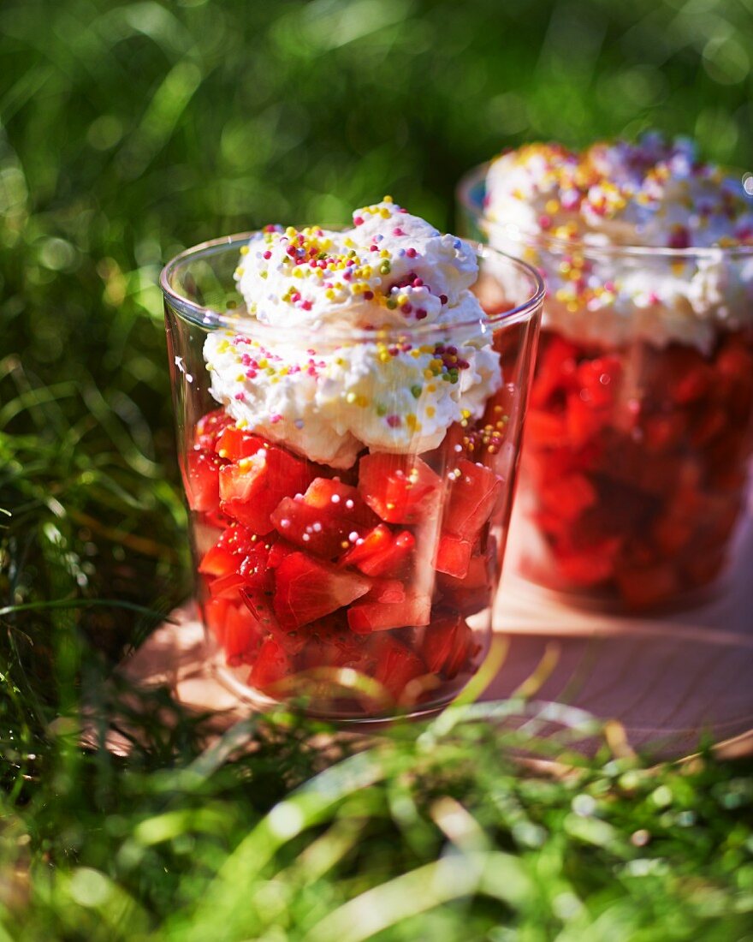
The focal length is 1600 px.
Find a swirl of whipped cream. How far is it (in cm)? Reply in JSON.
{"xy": [357, 339], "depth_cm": 32.3}
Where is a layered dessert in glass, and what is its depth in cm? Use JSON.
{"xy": [350, 454], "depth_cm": 33.7}
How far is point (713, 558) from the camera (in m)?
0.43
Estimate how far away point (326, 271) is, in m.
0.34
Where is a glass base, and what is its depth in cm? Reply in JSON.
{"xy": [346, 712], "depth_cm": 36.1}
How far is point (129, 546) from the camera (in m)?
0.42
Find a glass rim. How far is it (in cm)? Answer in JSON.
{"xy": [351, 333], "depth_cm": 32.3}
